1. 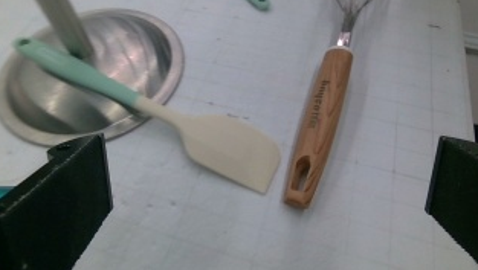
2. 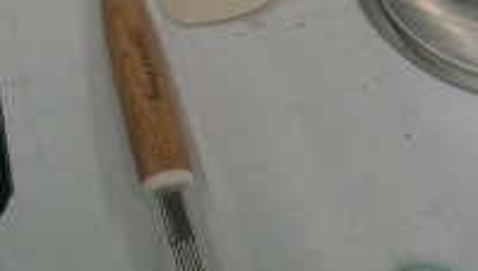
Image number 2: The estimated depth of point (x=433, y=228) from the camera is 0.209 metres.
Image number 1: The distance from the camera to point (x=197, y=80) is 0.258 metres.
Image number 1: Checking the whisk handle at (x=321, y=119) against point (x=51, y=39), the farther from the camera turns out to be point (x=51, y=39).
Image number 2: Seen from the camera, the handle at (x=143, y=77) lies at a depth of 0.210 metres.
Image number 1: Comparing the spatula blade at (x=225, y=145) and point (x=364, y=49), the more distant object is point (x=364, y=49).
